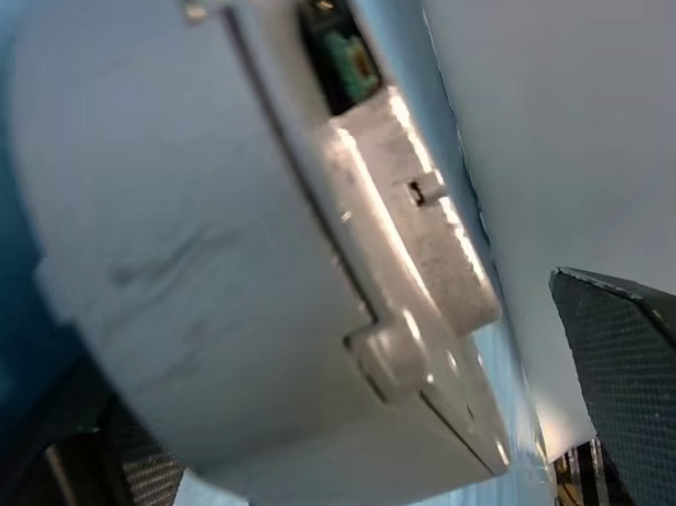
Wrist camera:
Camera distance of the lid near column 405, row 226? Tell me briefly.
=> It's roughly 63 mm from the lens.
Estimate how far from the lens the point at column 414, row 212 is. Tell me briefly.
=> The camera is 64 mm from the point at column 414, row 212.
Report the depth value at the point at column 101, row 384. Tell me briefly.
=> Depth: 68 mm.
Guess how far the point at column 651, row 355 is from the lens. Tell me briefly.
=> Approximately 71 mm.
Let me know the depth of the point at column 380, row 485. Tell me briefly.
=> I'd estimate 73 mm.
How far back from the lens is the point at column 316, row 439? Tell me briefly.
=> 63 mm, roughly.
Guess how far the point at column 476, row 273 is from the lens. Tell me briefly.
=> Approximately 68 mm.
